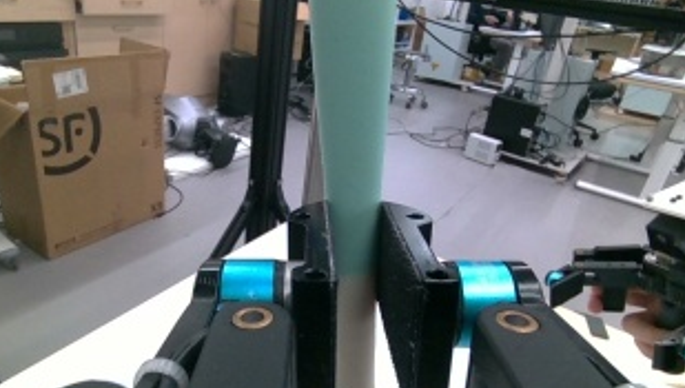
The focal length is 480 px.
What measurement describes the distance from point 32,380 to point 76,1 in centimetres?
253.2

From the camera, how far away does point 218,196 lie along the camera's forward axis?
221.5 centimetres

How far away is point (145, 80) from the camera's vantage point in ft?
5.52

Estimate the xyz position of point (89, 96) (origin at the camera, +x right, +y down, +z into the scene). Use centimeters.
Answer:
(-81.5, -31.5, 151.1)

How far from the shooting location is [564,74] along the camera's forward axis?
3499 mm

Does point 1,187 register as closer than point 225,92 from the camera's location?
Yes

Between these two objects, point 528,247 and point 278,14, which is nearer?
point 278,14

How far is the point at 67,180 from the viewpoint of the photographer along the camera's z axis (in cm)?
153.3

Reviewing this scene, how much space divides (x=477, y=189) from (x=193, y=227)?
5.365 ft

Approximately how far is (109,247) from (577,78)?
3224 mm

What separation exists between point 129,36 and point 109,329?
262.9 centimetres

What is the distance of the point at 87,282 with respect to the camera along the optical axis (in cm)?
148.9

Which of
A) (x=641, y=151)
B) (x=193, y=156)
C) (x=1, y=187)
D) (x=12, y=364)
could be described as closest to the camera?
(x=12, y=364)

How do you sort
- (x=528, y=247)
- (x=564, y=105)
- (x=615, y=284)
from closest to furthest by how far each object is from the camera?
1. (x=615, y=284)
2. (x=528, y=247)
3. (x=564, y=105)

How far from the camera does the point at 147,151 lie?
70.64 inches

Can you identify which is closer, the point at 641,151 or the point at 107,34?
the point at 107,34

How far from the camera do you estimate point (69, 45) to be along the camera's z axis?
95.53 inches

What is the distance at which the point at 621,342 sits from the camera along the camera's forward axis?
61.5 centimetres

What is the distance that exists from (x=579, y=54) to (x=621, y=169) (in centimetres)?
87.7

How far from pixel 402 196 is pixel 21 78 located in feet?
5.82

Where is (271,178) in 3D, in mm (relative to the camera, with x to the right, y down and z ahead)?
(-218, -46, 1464)

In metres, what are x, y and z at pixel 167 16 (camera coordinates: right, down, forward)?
(-1.052, -1.062, 2.871)

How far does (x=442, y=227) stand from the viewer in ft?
7.49
